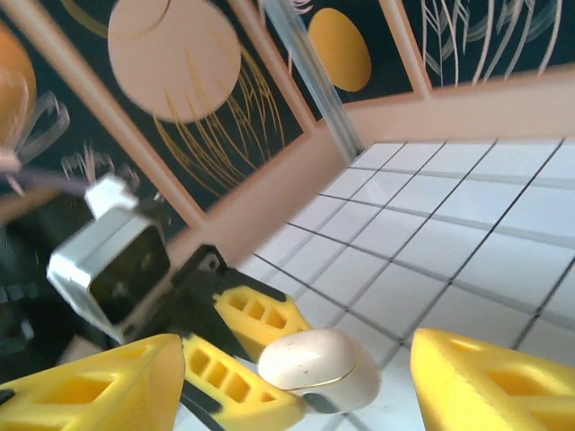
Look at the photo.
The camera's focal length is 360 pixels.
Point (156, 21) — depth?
66.5cm
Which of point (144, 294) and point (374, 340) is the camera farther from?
point (374, 340)
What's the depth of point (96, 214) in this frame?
17.4cm
